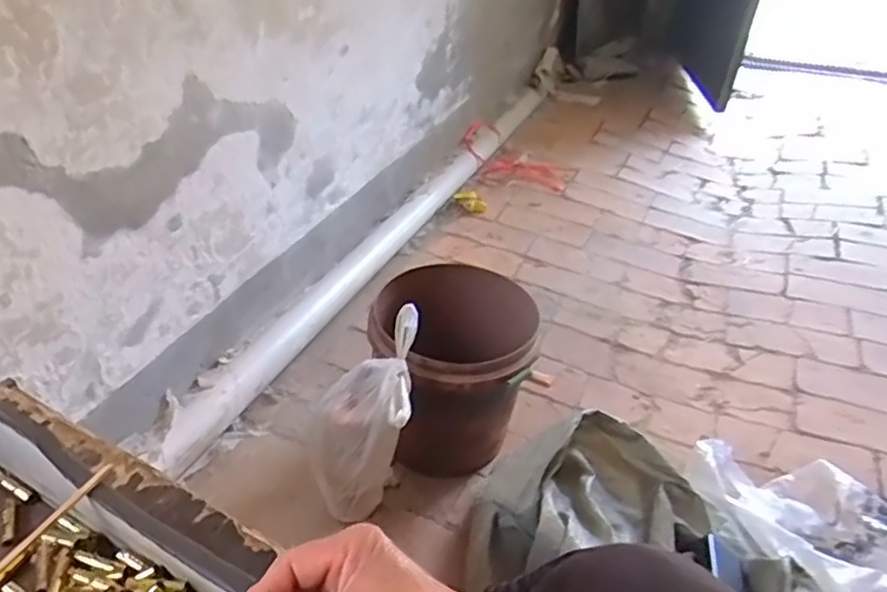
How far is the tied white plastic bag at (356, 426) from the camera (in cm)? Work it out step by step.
Endpoints: (404, 304), (349, 523)
Physical size ≈ 31.3 cm
Size in the image = √((404 - 349)² + (523 - 304)²) = 226 px
Focal length ≈ 650 px
Distance from the camera = focal length × physical size / size in the image = 650 × 31.3 / 226 = 90.0 cm
